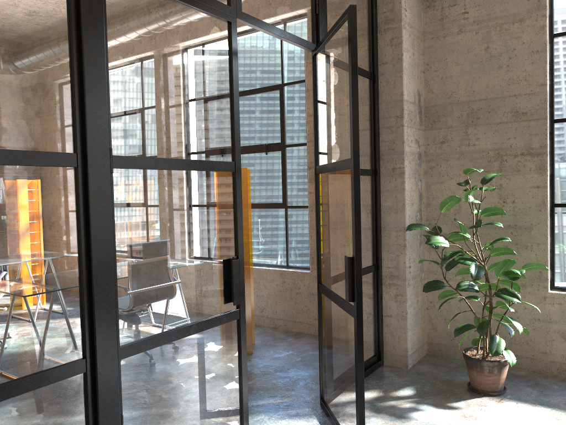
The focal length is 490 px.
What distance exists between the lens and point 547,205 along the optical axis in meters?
3.63

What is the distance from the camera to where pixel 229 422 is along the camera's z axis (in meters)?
2.48

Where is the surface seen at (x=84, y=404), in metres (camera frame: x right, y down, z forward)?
(-0.74, 0.71, 1.82)

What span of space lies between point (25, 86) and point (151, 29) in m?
0.63

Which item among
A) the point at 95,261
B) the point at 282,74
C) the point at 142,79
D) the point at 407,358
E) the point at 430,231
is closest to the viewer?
the point at 95,261

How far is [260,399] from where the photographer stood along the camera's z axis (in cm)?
337

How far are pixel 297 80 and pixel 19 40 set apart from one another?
3.53 meters

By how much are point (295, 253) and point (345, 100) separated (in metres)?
2.70

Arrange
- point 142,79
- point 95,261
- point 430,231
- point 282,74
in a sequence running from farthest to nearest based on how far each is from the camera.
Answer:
1. point 282,74
2. point 430,231
3. point 142,79
4. point 95,261

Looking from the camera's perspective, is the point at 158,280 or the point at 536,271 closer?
the point at 158,280

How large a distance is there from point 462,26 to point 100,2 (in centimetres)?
305

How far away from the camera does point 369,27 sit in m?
3.82

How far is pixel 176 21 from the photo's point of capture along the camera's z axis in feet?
7.18

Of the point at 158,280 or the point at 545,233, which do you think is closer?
the point at 158,280

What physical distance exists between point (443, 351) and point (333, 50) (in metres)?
2.73

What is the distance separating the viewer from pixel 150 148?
2.07 m

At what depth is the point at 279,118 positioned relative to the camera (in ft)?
16.6

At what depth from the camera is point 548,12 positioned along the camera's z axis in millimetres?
3580

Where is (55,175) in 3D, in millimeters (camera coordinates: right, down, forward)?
(-801, -131, 1726)

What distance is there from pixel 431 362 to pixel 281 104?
9.28ft

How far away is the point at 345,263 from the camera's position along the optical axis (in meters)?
2.50

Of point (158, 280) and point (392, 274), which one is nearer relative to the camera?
point (158, 280)

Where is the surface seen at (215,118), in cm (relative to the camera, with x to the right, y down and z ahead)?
(-33, -46, 239)
